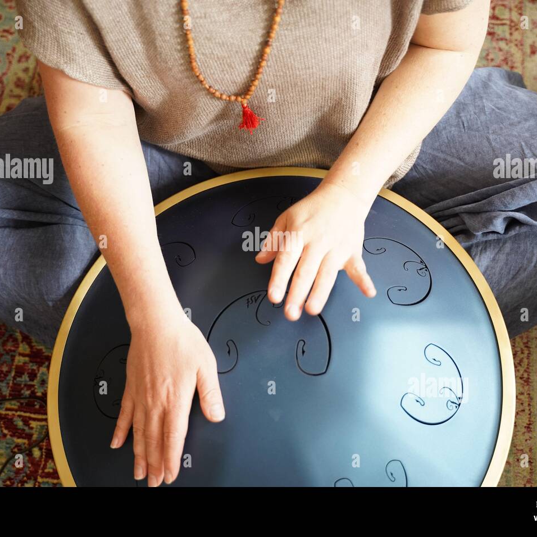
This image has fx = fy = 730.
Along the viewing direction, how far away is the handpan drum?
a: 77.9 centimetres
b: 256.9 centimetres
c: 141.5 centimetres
a: 77.9 centimetres
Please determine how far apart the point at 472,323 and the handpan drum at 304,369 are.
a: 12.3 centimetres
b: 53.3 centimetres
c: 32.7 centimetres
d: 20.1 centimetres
d: 20.1 centimetres
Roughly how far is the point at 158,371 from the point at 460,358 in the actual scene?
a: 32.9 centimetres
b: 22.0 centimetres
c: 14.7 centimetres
a: 32.9 centimetres
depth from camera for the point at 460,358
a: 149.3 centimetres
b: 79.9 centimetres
b: 79.9 centimetres
